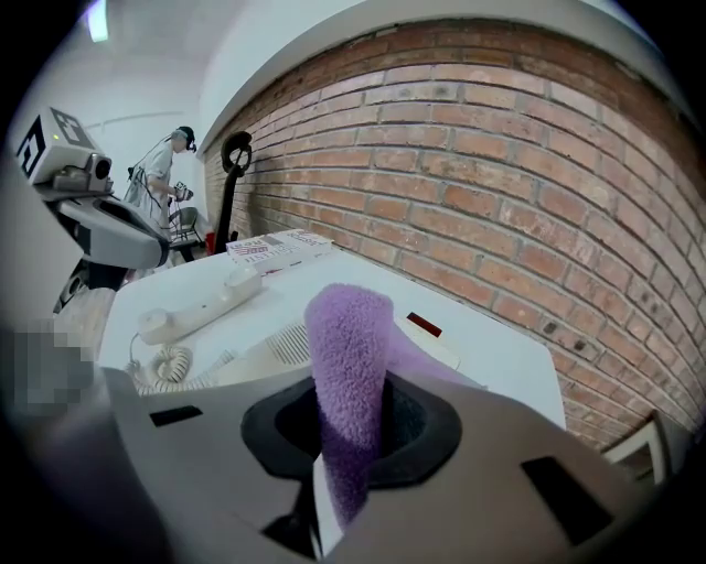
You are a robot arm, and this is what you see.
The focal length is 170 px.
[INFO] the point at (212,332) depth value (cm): 18.7
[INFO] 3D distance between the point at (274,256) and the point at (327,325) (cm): 33.0
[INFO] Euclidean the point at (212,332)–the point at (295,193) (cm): 57.4
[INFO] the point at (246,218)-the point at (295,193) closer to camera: point at (295,193)
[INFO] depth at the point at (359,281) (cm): 37.2
